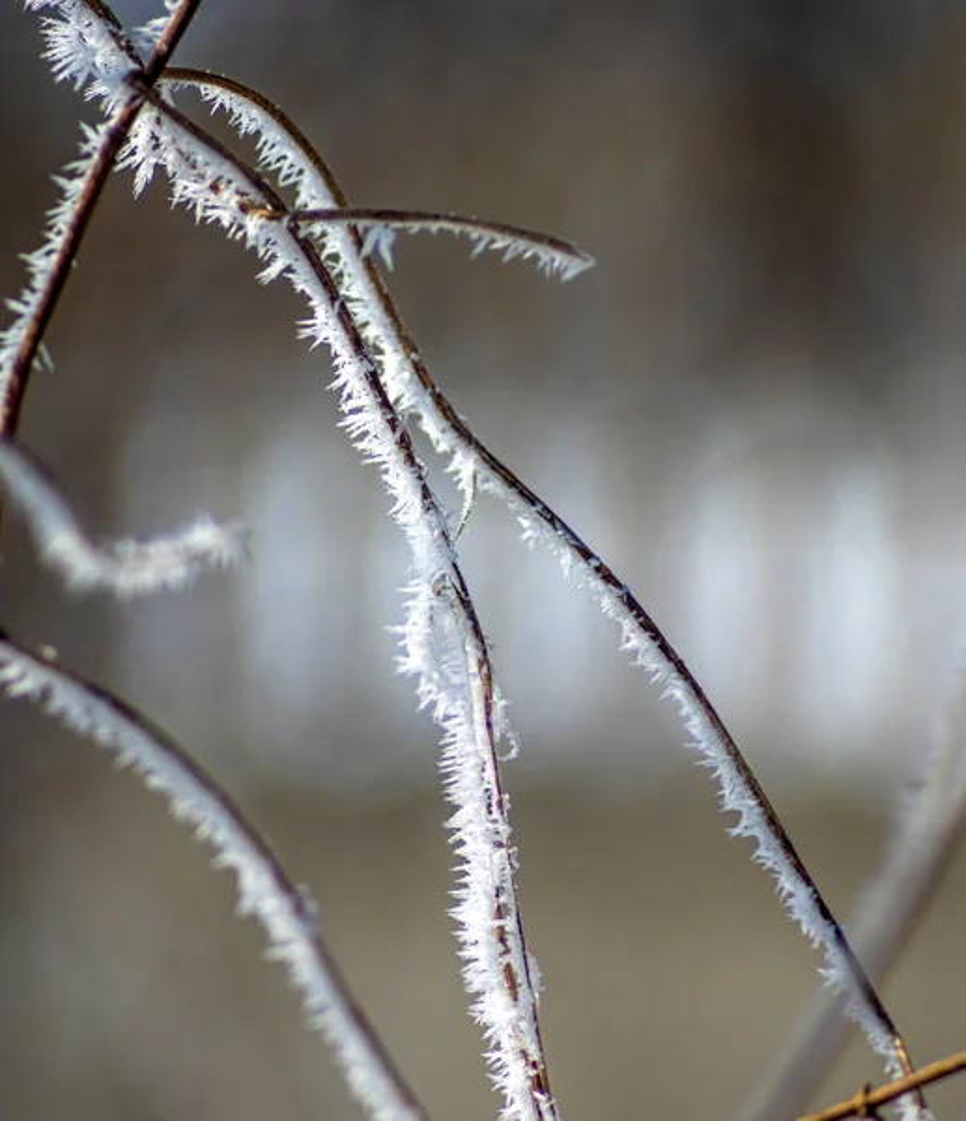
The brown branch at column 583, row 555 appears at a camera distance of 21 centimeters.
